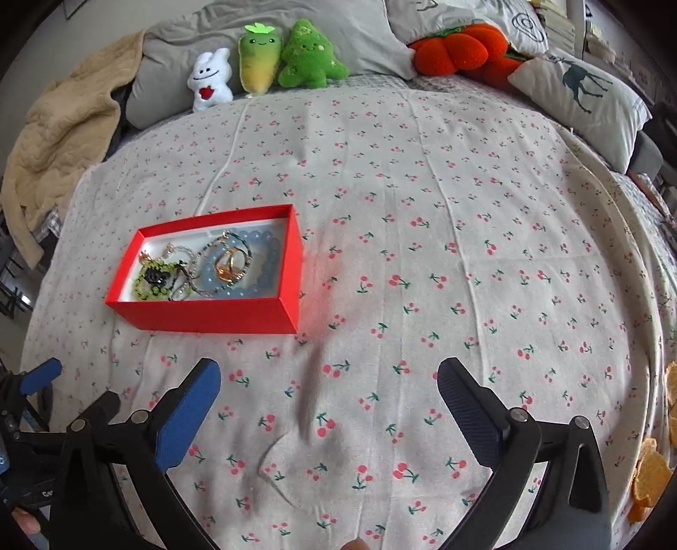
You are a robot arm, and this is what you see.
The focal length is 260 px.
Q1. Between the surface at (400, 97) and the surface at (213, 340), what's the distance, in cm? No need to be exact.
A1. 48 centimetres

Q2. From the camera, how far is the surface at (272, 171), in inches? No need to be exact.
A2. 12 inches

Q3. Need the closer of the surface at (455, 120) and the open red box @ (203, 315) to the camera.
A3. The open red box @ (203, 315)

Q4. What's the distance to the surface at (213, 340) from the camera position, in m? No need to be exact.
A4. 0.21 metres

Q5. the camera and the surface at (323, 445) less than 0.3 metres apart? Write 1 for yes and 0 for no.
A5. 1

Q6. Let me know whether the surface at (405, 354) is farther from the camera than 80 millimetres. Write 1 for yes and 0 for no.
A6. 1

